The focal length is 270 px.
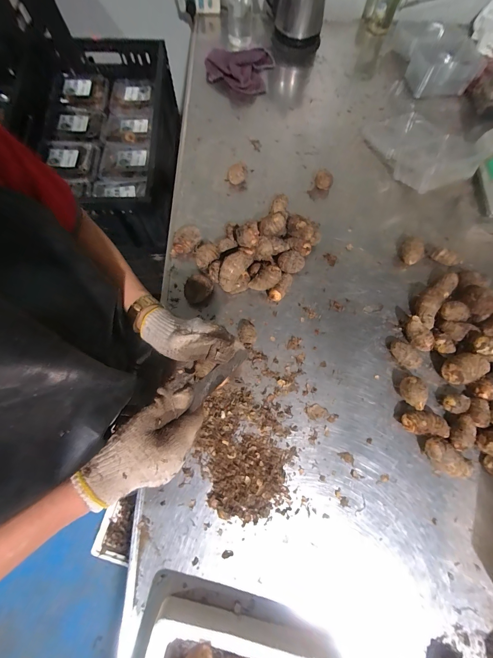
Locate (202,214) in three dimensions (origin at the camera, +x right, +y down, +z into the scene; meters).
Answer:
(-0.108, -0.280, 0.650)

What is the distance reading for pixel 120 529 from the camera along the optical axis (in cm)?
108.1

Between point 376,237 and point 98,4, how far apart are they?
45.84 inches

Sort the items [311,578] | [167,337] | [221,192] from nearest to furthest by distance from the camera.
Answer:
[167,337]
[311,578]
[221,192]

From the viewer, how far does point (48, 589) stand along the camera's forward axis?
3.494ft

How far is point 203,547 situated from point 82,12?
1.542m

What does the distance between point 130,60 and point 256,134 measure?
48.6cm

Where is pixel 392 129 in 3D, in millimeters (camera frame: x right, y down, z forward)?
(405, -554, 738)

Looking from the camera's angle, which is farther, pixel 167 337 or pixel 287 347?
pixel 287 347

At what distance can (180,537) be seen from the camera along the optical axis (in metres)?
0.458

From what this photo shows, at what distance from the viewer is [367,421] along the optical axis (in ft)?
1.703

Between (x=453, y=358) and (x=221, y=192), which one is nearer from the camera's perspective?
(x=453, y=358)

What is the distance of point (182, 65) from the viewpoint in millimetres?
960

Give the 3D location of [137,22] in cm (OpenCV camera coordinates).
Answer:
(-36.5, -102.6, 89.2)

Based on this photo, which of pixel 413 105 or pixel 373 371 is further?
pixel 413 105

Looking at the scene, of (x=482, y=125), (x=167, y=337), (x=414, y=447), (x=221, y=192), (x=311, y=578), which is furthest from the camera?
(x=482, y=125)

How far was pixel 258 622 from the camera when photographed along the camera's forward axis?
0.418 m

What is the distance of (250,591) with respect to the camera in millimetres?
437

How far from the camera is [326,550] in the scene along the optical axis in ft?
1.507

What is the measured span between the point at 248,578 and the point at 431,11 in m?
1.533

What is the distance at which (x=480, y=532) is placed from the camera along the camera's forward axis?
0.472m

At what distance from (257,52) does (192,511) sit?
1178 mm

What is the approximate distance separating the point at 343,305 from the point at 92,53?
3.462 ft
